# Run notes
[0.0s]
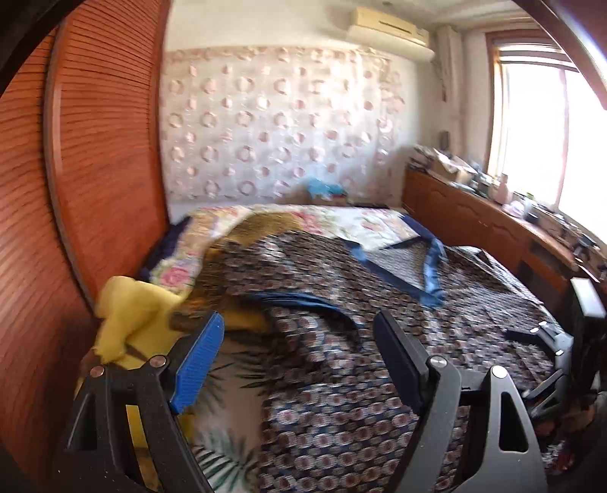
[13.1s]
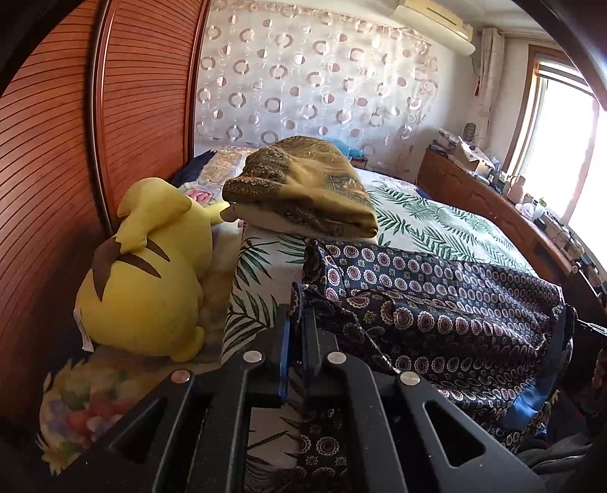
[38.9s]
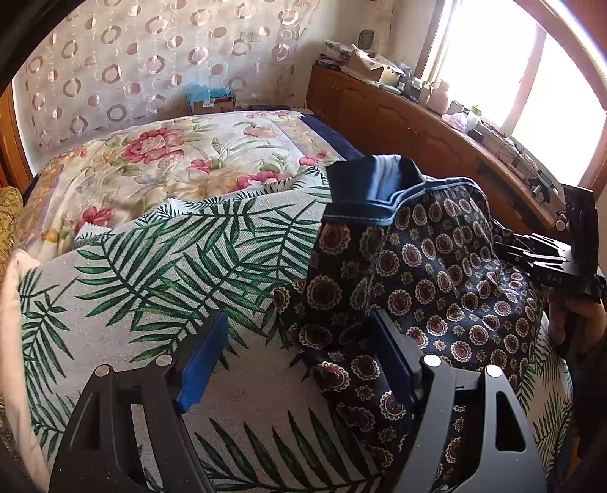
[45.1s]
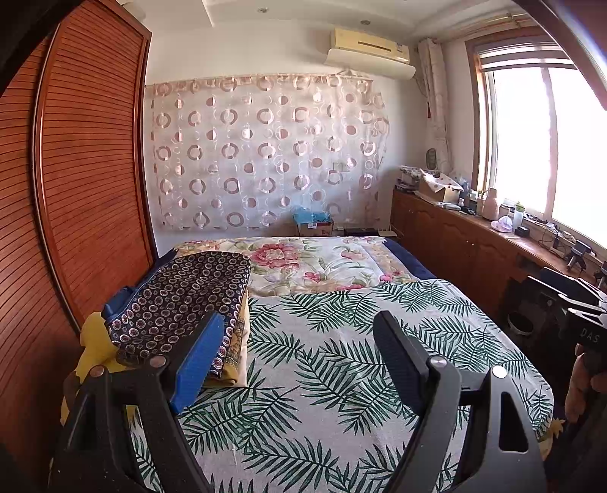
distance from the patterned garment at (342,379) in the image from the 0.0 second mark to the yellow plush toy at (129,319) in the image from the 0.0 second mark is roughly 363 millimeters
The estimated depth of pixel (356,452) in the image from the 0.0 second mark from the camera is 149 millimeters.
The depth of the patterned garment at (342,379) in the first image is 220 millimeters.
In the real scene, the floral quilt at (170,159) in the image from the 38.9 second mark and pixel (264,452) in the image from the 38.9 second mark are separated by 771 millimeters, point to point.
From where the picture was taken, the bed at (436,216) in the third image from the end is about 412 millimeters away.
